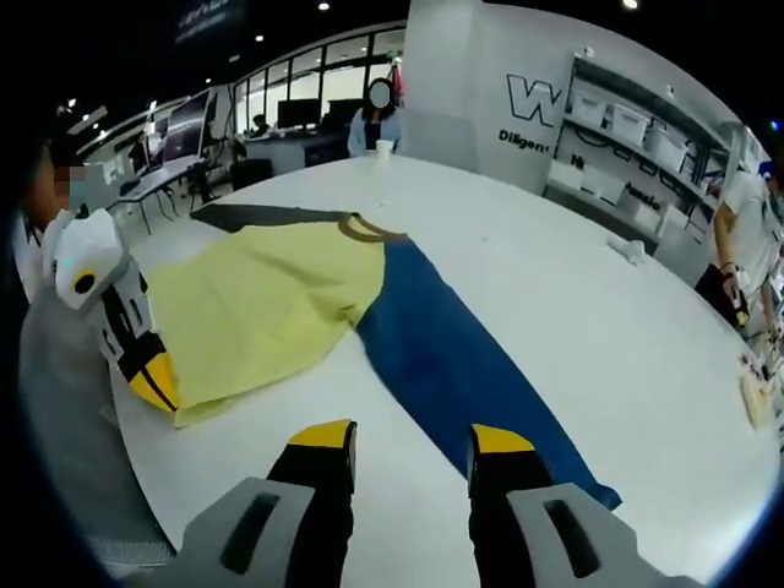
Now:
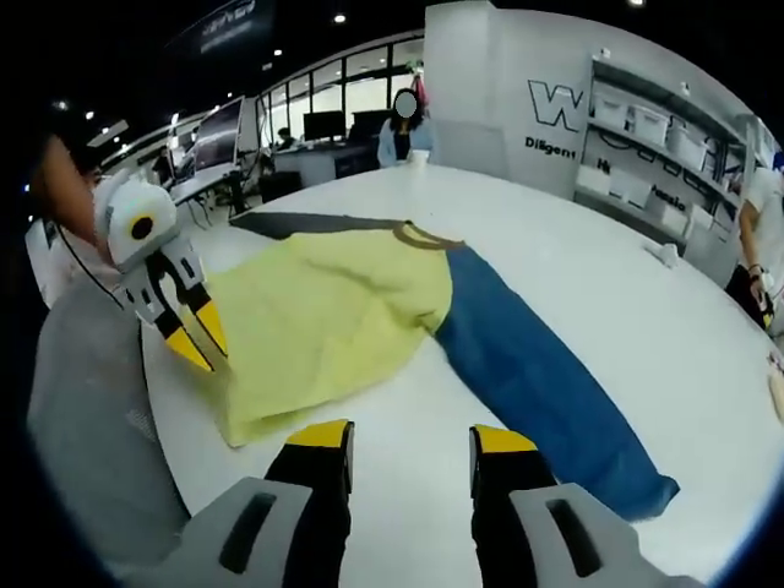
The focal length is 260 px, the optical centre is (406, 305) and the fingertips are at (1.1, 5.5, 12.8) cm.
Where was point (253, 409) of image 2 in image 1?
[190, 395]
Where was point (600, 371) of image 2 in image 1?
[533, 373]
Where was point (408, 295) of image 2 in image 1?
[337, 288]
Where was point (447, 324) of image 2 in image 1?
[368, 317]
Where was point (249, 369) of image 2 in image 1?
[187, 357]
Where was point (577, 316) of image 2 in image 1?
[517, 313]
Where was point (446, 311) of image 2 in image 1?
[368, 304]
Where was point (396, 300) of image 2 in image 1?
[323, 293]
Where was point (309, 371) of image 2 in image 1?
[239, 361]
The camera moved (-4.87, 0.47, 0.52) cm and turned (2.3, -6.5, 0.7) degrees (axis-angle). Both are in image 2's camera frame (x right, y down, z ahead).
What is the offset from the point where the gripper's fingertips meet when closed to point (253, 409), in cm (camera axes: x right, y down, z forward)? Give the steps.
Same point in image 1: (190, 395)
Lens distortion: too large to triangulate
Depth ~ 18.2 cm
Right of the camera ~ -13.2 cm
Down from the camera ~ 8.9 cm
From the fingertips = (right, down, depth) - fingertips = (-13.2, 8.9, 18.2) - (1.1, 5.5, 12.8) = (-14.3, 3.4, 5.4) cm
Between the fingers? no
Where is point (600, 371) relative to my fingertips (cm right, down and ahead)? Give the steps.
Same point in image 1: (533, 373)
Lens distortion: too large to triangulate
Depth ~ 21.8 cm
Right of the camera ~ 21.1 cm
Down from the camera ~ 7.2 cm
From the fingertips = (right, down, depth) - fingertips = (21.1, 7.2, 21.8) - (1.1, 5.5, 12.8) = (20.0, 1.7, 9.0) cm
Between the fingers? no
